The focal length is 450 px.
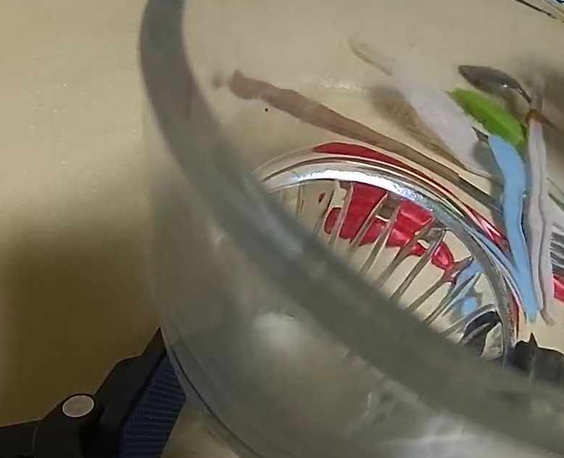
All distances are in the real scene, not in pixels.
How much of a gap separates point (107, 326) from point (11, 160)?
78mm

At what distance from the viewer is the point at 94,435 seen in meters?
0.074

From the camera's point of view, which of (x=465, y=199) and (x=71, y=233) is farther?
(x=465, y=199)

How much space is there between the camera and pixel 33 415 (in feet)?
0.337

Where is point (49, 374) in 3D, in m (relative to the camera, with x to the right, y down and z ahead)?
(-0.067, 0.042, 0.111)

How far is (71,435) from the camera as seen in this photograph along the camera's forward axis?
0.232 feet

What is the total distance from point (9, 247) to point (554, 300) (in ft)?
0.649

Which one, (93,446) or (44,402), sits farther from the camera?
(44,402)

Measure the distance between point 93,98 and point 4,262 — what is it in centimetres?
8.4

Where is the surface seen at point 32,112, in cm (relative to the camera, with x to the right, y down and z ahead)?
(-10.7, -4.6, 16.3)

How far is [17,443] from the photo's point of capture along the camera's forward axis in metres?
0.071

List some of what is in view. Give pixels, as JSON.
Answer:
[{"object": "clear glass", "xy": [443, 215]}]

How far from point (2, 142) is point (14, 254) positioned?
53mm

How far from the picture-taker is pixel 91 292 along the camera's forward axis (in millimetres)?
128

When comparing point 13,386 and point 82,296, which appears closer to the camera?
point 13,386

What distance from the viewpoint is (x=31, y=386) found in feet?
0.352

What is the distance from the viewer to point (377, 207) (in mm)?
156

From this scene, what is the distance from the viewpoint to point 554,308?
14.8cm
